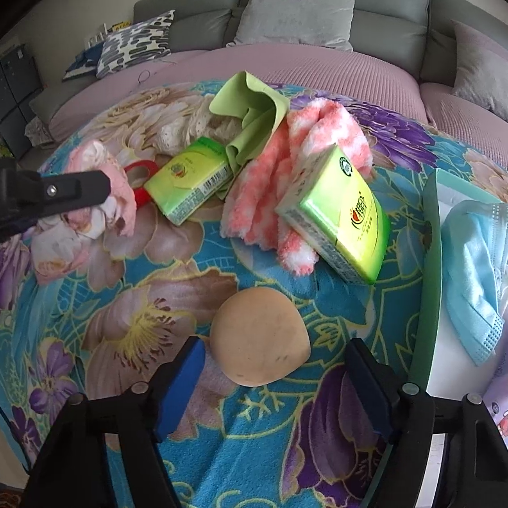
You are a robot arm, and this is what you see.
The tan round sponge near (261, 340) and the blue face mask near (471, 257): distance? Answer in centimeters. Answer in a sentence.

The vector from the tan round sponge near (261, 340) to the blue face mask near (471, 257) has a length of 12.3cm.

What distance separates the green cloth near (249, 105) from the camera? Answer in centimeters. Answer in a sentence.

The depth of the green cloth near (249, 105) is 15.0cm.

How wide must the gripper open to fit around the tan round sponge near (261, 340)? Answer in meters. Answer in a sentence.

The real-world width of the tan round sponge near (261, 340) is close to 0.048m.

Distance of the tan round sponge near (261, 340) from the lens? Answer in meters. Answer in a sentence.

The tan round sponge near (261, 340) sits 0.109m from the camera.

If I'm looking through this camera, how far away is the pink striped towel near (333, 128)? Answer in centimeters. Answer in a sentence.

The distance between the lens and the pink striped towel near (333, 128) is 13.0cm.

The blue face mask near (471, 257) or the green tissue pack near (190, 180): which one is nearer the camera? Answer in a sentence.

Weighing the blue face mask near (471, 257) against the green tissue pack near (190, 180) for camera distance, the nearer is the blue face mask.

